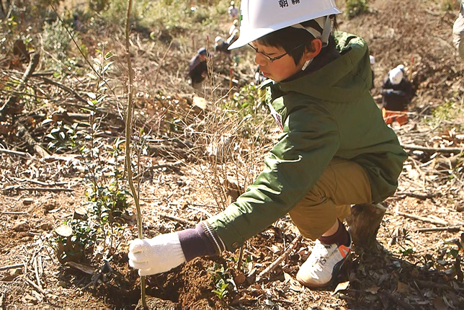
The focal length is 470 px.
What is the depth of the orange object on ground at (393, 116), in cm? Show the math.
Edges: (382, 116), (408, 118)
Physical size ≈ 34.2 cm
Apparent size = √((408 − 382)² + (118 − 116)²) = 26 px
Depth = focal length × physical size / apparent size = 470 × 34.2 / 26 = 618.2 cm
